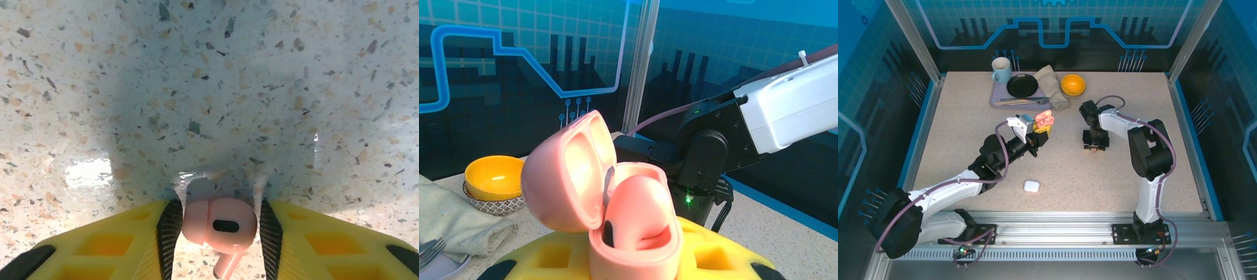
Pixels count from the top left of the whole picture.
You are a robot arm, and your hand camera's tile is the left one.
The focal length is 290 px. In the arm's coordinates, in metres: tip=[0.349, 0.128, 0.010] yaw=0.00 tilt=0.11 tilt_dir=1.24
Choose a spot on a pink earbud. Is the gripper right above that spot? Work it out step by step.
Pink earbud: pixel (220, 224)
Going straight down, the gripper lands at: (218, 215)
Gap right in the picture ≈ 0.000 m
Gap up in the picture ≈ 0.004 m
Picture right, in the arm's axes = (cos(yaw), sin(yaw)) = (cos(0.00), sin(0.00)) = (1.000, 0.000)
Picture up, in the arm's axes = (-sin(yaw), cos(yaw)) = (0.000, 1.000)
Move = gap right × picture right + gap up × picture up = 0.000 × (1.000, 0.000) + 0.004 × (0.000, 1.000) = (0.000, 0.004) m
Target = tip + move = (0.349, 0.128) + (0.000, 0.004) = (0.349, 0.132) m
Distance to move = √(0.000² + 0.004²) = 0.004 m
Lined up (within 0.02 m)? 0.004 < 0.02, so yes
